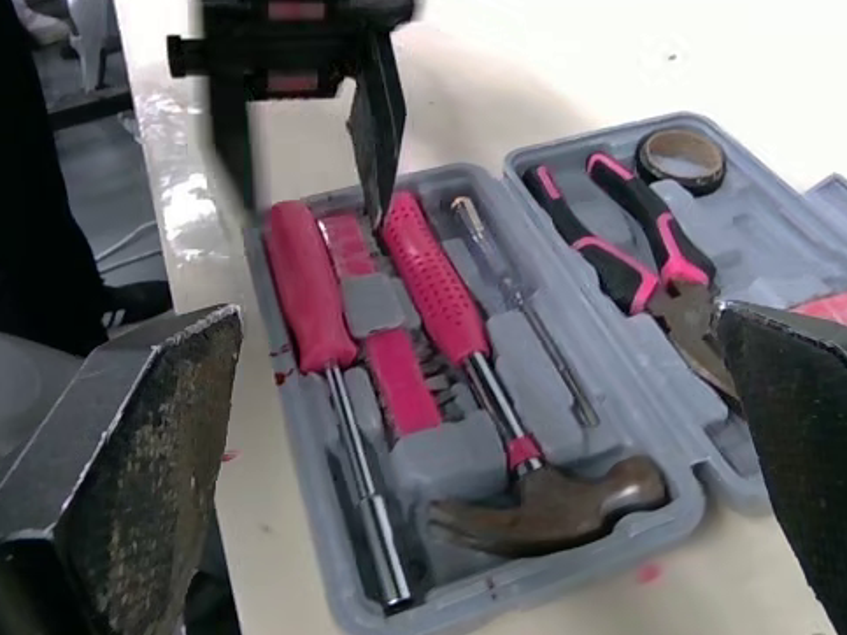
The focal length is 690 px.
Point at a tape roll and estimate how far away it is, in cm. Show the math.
Location: (683, 156)
Opposite edges: (639, 146), (724, 173)
Size in the image = sqrt((724 - 639)^2 + (173 - 146)^2) = 89 px
Physical size ≈ 4.2 cm
Depth = focal length * physical size / size in the image = 690 * 4.2 / 89 = 32.6 cm
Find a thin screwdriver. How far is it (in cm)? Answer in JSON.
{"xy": [484, 249], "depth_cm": 30.2}
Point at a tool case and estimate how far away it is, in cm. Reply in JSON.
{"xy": [784, 248], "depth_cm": 29.8}
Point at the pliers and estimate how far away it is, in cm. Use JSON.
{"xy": [676, 293], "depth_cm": 27.7}
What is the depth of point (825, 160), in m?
0.352
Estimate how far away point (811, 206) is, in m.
0.303
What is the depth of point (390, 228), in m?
0.308
